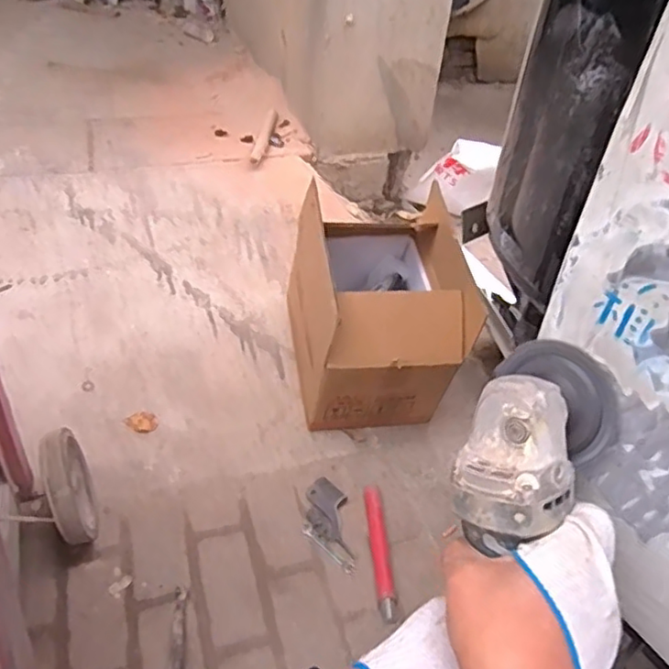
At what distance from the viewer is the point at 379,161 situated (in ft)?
6.004

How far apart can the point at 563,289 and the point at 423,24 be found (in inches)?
55.92

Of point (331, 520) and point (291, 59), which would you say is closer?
point (331, 520)

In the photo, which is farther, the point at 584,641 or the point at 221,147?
the point at 221,147

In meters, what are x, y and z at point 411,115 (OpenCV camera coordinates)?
(0.218, -0.623, 1.786)

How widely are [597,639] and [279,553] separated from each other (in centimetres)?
74.7

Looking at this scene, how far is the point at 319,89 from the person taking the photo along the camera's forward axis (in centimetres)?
164.4

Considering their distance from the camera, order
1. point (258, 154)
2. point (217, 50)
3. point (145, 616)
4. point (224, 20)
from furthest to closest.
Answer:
point (224, 20) → point (217, 50) → point (258, 154) → point (145, 616)

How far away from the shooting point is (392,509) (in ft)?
3.678

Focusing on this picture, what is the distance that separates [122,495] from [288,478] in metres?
0.294

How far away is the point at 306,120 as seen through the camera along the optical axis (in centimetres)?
173.2

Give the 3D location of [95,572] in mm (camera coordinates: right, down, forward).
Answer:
(-381, 380, 1000)

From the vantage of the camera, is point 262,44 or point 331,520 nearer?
point 331,520

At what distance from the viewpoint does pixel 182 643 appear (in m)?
0.902

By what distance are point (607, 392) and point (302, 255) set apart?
0.814 meters

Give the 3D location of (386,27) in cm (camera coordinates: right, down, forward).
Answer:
(13.2, -78.1, 159.7)

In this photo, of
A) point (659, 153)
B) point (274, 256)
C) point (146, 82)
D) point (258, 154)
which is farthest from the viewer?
point (146, 82)

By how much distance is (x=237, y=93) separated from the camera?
202.0cm

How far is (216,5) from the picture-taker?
257.0cm

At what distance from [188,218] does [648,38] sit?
1.312 meters

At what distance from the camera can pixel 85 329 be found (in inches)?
51.60

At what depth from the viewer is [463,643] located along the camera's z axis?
36.8 centimetres

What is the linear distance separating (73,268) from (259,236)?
0.433 meters
